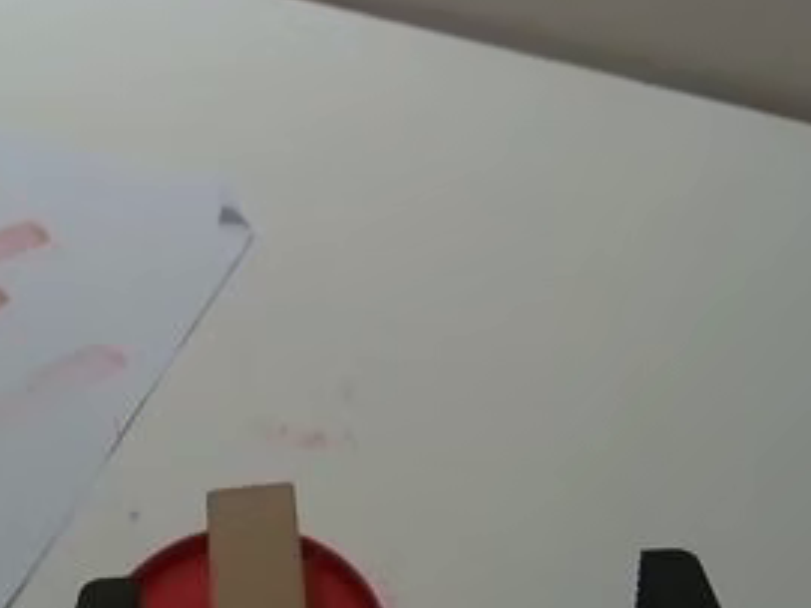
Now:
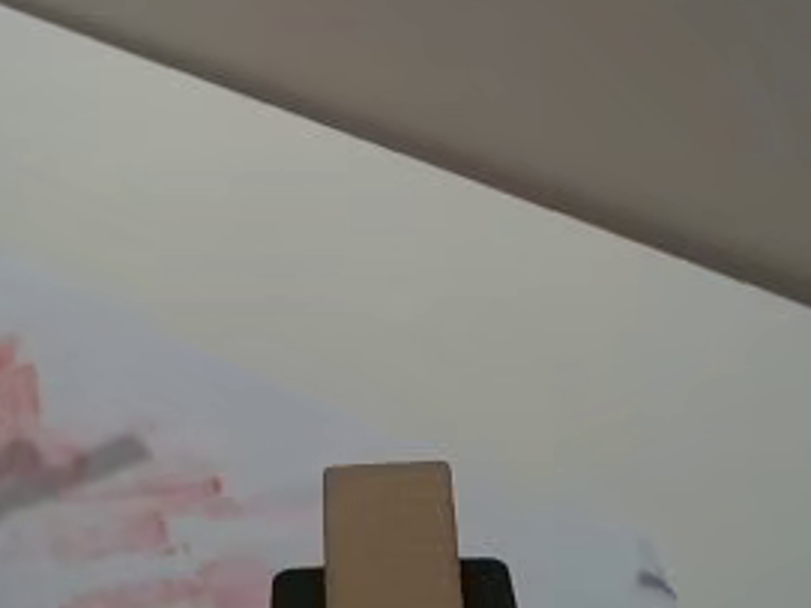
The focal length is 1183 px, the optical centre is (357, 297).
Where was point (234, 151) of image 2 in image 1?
out of view
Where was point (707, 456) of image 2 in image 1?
[281, 133]
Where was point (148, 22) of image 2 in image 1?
out of view
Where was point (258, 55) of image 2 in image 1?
out of view
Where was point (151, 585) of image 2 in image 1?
out of view
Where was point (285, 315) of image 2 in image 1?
out of view
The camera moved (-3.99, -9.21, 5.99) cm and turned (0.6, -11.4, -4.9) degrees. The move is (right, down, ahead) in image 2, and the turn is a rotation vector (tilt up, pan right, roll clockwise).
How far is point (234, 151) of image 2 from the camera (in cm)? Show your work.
In image 1: out of view, so can't triangulate
Depth ≈ 42.9 cm
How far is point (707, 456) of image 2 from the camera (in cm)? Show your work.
In image 1: (281, 133)
Lens distortion: small
Corrected for the turn = (281, 133) rotated by (-0.6, 11.4, 4.9) degrees = (531, 149)
Shift in y = 149 − 456 = -307 px
Pixels from centre = 149 − 297 = -148 px
Depth = (focal length × move down − pixels from centre × move ahead) / shift = (1183 × (-9.21) − (-148) × 5.99) / (-307) = (-10895.43 − (-886.52)) / (-307) = -10008.91 / (-307) = 32.6 cm
